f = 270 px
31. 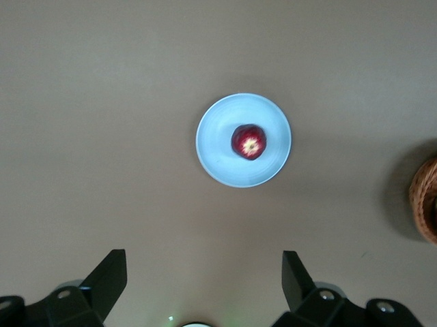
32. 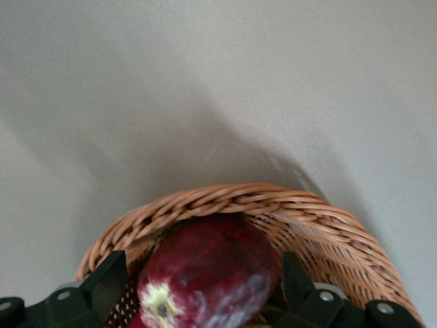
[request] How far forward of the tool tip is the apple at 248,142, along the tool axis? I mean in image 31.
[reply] Around 34.1 centimetres
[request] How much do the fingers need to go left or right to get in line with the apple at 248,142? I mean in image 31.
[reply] 6.3 centimetres to the right
